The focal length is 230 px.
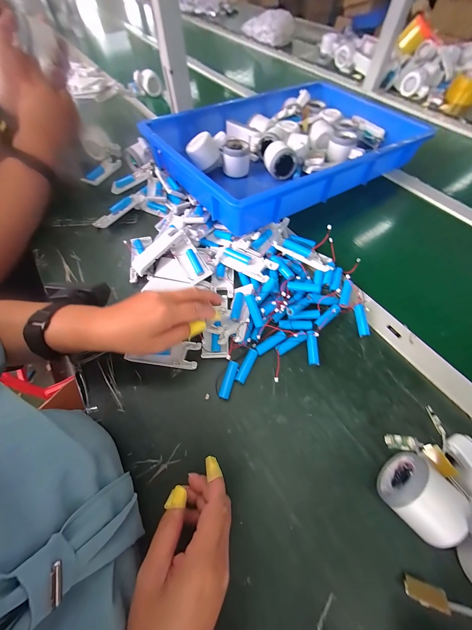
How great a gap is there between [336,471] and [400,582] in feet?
0.328

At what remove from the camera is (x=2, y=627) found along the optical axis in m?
0.133

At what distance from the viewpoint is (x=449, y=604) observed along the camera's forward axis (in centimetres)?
20.6

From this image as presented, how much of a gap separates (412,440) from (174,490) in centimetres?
27.5

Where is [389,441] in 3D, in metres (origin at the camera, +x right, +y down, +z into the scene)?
(0.189, 0.155, 0.280)

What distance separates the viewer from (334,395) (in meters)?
0.310

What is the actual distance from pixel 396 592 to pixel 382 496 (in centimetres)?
8.1

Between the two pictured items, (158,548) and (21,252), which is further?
(21,252)

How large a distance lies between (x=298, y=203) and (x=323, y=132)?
0.265 metres

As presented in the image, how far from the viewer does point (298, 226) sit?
1.971 feet

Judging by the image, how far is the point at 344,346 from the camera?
34.4 centimetres

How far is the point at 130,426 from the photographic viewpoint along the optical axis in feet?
0.973

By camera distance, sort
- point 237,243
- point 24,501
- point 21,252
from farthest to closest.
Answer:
point 21,252
point 237,243
point 24,501

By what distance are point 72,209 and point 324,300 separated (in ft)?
1.810

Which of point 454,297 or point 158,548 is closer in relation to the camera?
point 158,548

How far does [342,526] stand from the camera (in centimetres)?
24.6

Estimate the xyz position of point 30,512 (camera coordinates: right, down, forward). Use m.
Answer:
(-0.144, 0.138, 0.159)

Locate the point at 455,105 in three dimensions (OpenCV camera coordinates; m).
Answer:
(0.691, -0.661, 0.715)

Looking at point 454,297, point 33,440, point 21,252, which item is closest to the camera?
point 33,440

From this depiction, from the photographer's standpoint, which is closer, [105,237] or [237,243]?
[237,243]

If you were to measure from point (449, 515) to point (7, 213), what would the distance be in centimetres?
75.4

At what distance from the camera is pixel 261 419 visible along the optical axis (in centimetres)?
29.7

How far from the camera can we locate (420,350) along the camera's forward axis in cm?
33.1
